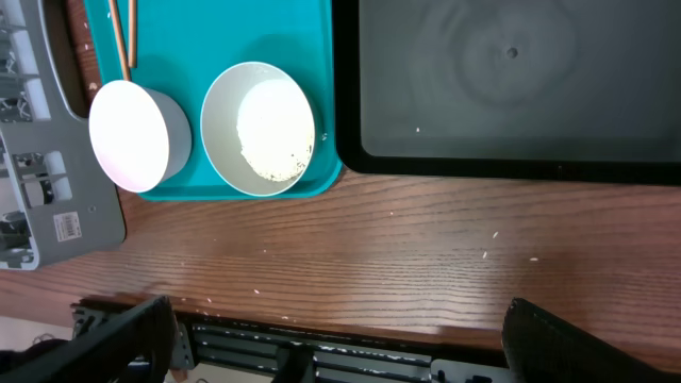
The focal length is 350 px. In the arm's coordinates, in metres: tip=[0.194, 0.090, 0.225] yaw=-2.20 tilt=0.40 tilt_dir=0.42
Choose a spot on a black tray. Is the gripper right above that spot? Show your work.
Black tray: pixel (649, 166)
Spot straight below the gripper: (427, 175)
Gap right in the picture: about 0.155 m
Gap up in the picture: about 0.018 m
Picture right, in the arm's axes = (cos(yaw), sin(yaw)) = (cos(-2.20), sin(-2.20)) = (-0.589, -0.808)
Picture up, in the arm's axes = (-sin(yaw), cos(yaw)) = (0.808, -0.589)
Move = gap right * picture right + gap up * picture up = 0.155 * (-0.589, -0.808) + 0.018 * (0.808, -0.589) = (-0.077, -0.136) m
Goal = tip + move = (0.194, 0.090) + (-0.077, -0.136) = (0.117, -0.046) m
Distance to move = sqrt((-0.077)^2 + (-0.136)^2) = 0.156 m
Lined up (within 0.02 m)? 0.156 >= 0.02, so no
